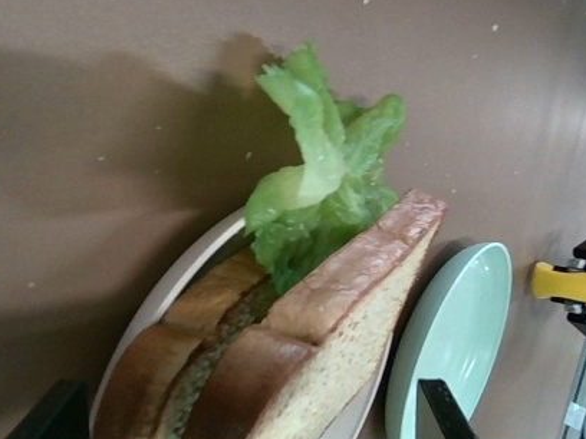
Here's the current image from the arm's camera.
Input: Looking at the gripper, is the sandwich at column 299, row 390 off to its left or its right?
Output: Right, judging by the image.
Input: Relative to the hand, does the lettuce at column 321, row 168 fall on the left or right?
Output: Right.
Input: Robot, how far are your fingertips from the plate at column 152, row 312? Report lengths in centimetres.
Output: About 4.4 centimetres.
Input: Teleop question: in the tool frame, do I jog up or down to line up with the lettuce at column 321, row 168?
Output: Go up.
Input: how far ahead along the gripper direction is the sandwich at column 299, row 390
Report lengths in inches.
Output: Approximately 0.2 inches.
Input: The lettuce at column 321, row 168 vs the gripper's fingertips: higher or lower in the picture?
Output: The lettuce at column 321, row 168 is higher in the picture.
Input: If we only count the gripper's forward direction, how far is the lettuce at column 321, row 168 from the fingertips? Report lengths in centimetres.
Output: 5.0 centimetres forward.
